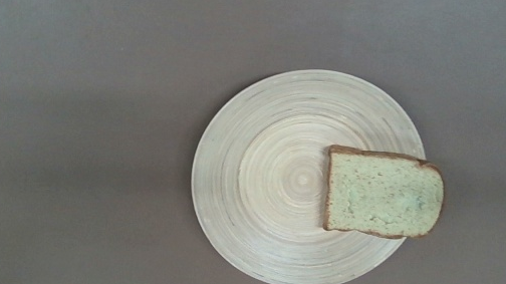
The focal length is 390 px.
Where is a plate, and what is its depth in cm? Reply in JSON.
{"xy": [258, 182], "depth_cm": 53.3}
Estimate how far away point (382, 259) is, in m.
0.528
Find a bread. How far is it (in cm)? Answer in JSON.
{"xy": [386, 195], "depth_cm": 49.2}
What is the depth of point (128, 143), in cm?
53.0
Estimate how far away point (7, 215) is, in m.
0.565
